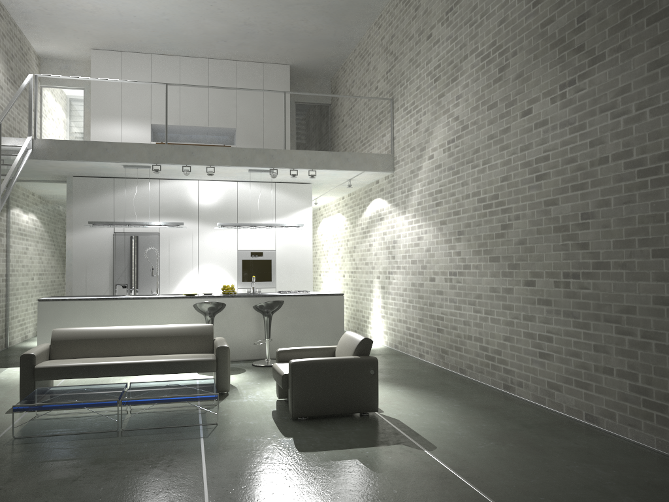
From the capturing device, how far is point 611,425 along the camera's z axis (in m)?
4.75

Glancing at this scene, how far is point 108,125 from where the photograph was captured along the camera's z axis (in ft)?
39.8

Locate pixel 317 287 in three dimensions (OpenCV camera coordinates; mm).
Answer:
(-448, 976, 15588)

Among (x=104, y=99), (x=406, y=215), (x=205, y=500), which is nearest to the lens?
(x=205, y=500)

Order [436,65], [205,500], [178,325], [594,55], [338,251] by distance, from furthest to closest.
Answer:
[338,251], [436,65], [178,325], [594,55], [205,500]

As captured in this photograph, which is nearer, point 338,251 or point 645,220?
point 645,220

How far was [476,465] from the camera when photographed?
4.02 metres

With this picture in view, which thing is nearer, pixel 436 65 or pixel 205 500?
pixel 205 500

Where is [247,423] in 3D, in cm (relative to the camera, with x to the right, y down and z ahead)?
(-77, 153, 514)

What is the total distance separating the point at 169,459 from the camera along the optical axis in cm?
419

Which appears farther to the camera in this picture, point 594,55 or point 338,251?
point 338,251

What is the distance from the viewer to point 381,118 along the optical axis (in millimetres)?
10425

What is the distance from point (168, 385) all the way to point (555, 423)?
11.7ft

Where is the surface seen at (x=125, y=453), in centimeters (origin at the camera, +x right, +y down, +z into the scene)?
(-156, 151, 432)

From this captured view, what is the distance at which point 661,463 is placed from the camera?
402cm

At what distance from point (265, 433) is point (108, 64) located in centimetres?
1005

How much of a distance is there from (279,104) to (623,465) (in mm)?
10712

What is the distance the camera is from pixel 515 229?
20.2ft

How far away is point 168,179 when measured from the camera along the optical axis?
10.4 metres

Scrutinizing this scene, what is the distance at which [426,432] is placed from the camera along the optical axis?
483cm

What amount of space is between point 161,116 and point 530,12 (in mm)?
8679

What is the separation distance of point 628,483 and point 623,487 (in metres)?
0.10

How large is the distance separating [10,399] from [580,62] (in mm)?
6591
